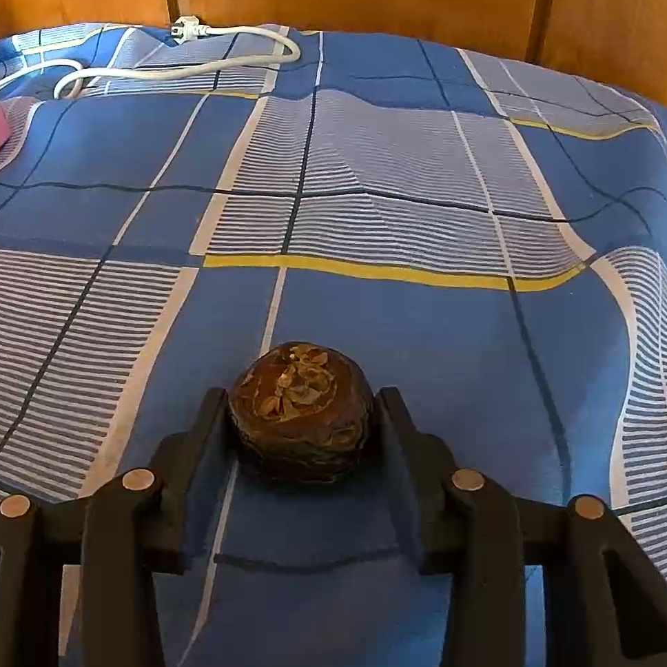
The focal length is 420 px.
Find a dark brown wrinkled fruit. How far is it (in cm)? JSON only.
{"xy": [302, 422], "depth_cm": 10.1}
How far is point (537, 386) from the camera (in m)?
0.124
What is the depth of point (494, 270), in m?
0.164
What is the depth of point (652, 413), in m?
0.103
